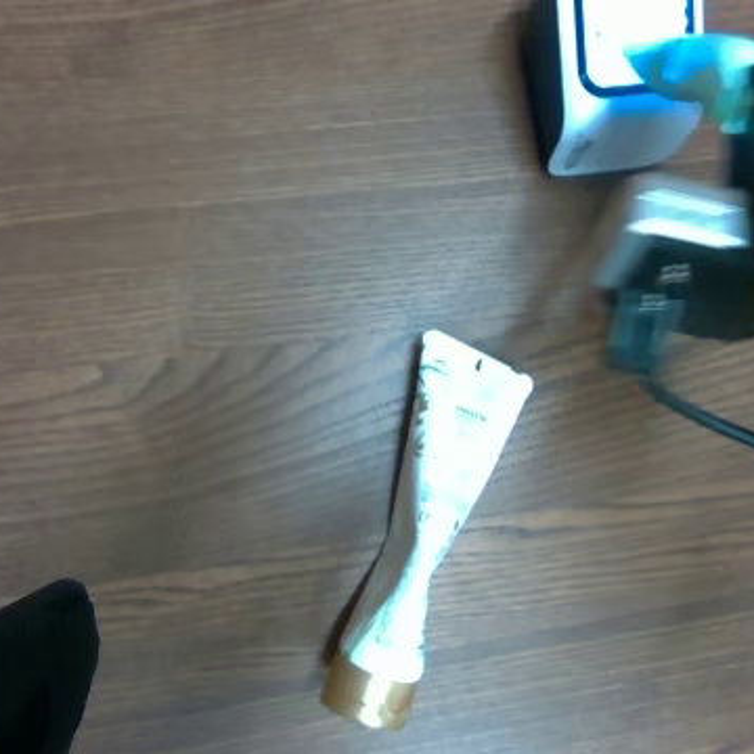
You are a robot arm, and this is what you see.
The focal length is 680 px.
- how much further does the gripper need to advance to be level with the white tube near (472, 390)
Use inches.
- 11.0 in
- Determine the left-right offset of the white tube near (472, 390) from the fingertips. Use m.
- right 0.018 m
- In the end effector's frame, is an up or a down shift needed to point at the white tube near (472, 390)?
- down
